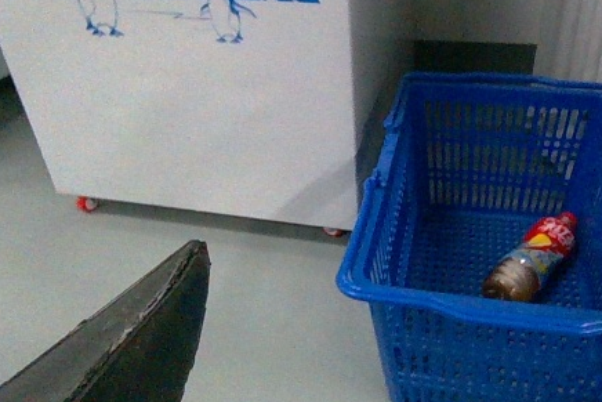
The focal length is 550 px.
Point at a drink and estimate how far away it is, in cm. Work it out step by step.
Location: (532, 256)
Edges: (518, 246), (551, 272)
Size in pixels = sqrt((551 - 518)**2 + (272 - 246)**2) = 42 px
True size ~ 5.6 cm
Depth = focal length * true size / size in pixels = 550 * 5.6 / 42 = 73.3 cm
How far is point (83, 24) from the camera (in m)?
0.691
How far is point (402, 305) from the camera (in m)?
0.500
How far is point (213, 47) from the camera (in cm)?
67.9
